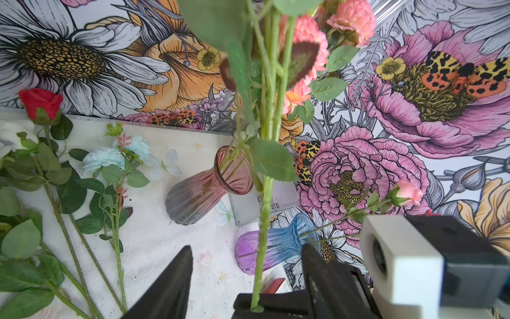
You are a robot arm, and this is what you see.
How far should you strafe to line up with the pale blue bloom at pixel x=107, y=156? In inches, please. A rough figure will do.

11 in to the left to line up with the pale blue bloom at pixel x=107, y=156.

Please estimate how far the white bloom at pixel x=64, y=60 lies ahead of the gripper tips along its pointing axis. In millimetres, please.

Around 283 mm to go.

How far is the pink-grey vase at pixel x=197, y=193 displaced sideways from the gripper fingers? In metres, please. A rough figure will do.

Something like 0.11 m to the left.

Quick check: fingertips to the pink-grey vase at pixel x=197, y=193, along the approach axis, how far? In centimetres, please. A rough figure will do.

About 24 cm.

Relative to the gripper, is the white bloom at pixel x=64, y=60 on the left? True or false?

true

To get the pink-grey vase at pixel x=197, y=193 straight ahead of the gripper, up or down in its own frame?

In the gripper's frame, the vertical direction toward the pink-grey vase at pixel x=197, y=193 is down.

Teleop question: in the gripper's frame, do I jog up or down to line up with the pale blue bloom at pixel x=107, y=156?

In the tool frame, pointing straight at the pale blue bloom at pixel x=107, y=156 requires the gripper to move down.

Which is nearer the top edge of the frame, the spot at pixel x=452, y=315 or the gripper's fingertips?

The gripper's fingertips are closer to the top edge than the spot at pixel x=452, y=315.

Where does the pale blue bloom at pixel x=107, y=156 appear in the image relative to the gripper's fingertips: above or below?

In the image, the pale blue bloom at pixel x=107, y=156 is above the gripper's fingertips.

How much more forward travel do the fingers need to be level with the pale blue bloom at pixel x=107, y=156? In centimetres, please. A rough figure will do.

That'd be 24 cm.

